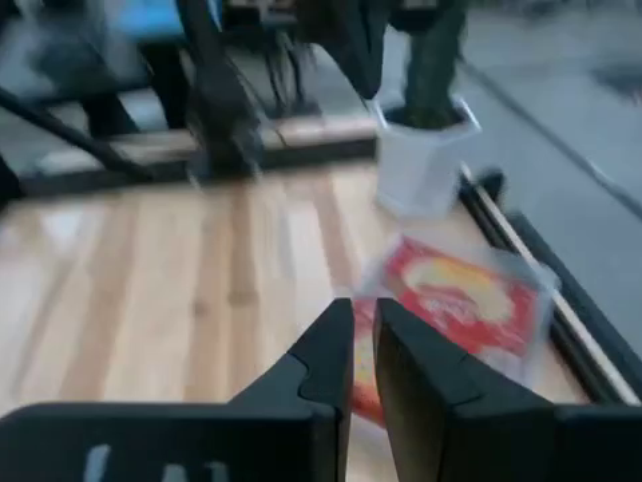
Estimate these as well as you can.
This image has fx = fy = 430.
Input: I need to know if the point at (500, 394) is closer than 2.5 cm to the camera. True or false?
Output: false
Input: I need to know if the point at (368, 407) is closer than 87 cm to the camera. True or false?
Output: true
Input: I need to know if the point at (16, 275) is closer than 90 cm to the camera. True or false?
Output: true
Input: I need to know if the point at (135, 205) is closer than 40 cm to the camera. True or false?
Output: false
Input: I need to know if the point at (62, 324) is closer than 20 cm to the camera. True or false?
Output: false
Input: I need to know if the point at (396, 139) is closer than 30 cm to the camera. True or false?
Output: false
